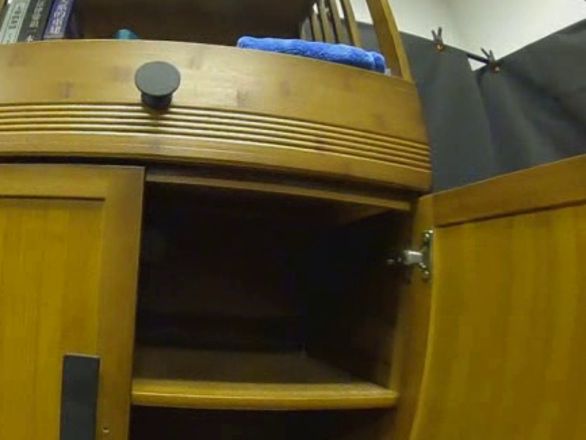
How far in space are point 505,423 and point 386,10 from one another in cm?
55.3

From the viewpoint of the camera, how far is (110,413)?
1.051ft

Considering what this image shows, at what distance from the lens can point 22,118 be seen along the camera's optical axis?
34.5 cm

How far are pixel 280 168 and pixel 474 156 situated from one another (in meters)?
0.888

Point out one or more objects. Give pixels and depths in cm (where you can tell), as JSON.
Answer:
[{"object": "shoe cabinet", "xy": [156, 243]}, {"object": "blue cloth", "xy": [311, 50], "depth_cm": 48.9}, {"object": "round black knob", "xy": [157, 81], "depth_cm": 35.5}]

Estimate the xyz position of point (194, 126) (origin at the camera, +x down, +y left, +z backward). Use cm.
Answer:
(-10.2, 8.8, -39.5)

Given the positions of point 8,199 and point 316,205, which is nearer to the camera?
point 8,199

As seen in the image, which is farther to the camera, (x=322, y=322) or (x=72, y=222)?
(x=322, y=322)

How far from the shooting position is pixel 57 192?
34.5 cm

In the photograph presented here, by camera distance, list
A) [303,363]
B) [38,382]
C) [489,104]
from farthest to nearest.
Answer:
[489,104]
[303,363]
[38,382]

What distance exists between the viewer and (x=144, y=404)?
0.336 m

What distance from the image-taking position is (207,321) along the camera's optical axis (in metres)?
0.717

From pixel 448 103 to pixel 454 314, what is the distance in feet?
3.113

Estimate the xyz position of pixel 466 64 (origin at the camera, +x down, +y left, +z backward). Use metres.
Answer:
(-0.549, -0.572, -1.201)

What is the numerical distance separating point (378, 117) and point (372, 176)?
3.18 inches

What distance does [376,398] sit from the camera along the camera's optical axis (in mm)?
410

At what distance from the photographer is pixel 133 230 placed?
1.194 feet

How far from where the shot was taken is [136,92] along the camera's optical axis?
0.388 meters
